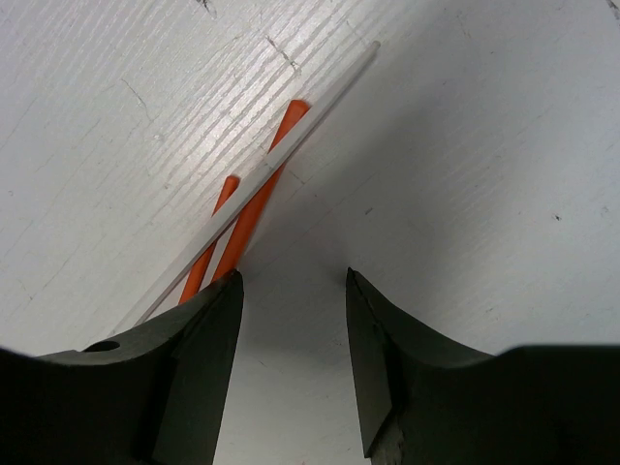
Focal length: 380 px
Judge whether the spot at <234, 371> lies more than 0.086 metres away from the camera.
Yes.
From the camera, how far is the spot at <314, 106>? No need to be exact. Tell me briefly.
Approximately 0.13 metres.
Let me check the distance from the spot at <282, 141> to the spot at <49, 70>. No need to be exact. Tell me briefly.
Looks like 0.08 metres.
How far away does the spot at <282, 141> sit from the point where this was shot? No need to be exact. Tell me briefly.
Roughly 0.13 metres.
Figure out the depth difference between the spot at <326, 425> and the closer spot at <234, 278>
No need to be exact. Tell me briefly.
The spot at <326, 425> is farther by 0.04 metres.
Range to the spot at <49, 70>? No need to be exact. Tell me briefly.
It's about 0.13 metres away.
